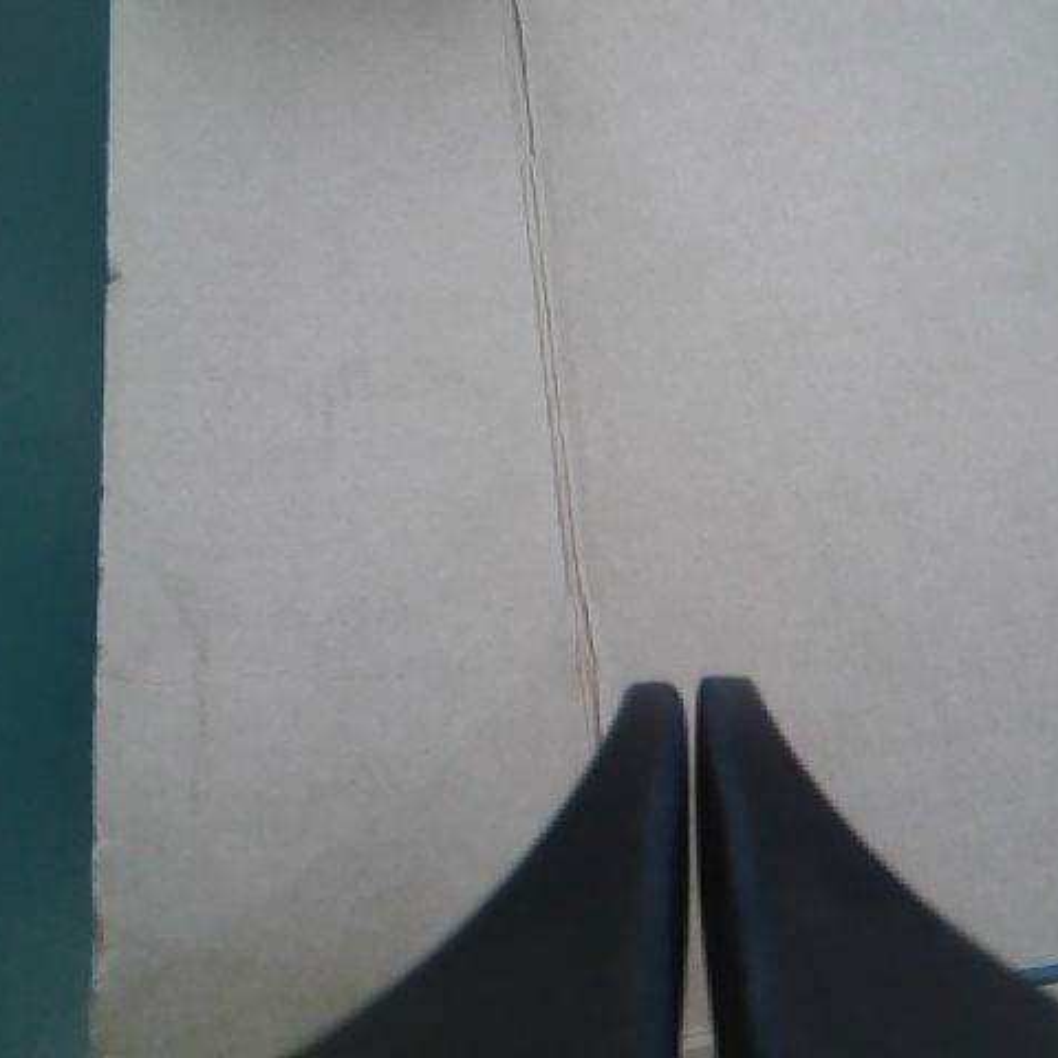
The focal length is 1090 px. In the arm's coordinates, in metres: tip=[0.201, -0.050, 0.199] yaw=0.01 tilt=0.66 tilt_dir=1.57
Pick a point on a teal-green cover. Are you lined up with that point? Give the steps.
Teal-green cover: pixel (45, 45)
Going straight down, the gripper lands at: (686, 788)
Offset right in the image ≈ -0.170 m
Offset up in the image ≈ 0.201 m
Image right, in the arm's axes = (cos(yaw), sin(yaw)) = (cos(0.01), sin(0.01)) = (1.000, 0.010)
Image up, in the arm's axes = (-sin(yaw), cos(yaw)) = (-0.010, 1.000)
Move = offset right × image right + offset up × image up = -0.170 × (1.000, 0.010) + 0.201 × (-0.010, 1.000) = (-0.172, 0.199) m
Goal = tip + move = (0.201, -0.050) + (-0.172, 0.199) = (0.029, 0.149) m
Distance to move = √((-0.172)² + 0.199²) = 0.263 m
Lined up (within 0.02 m)? 0.263 ≥ 0.02, so no
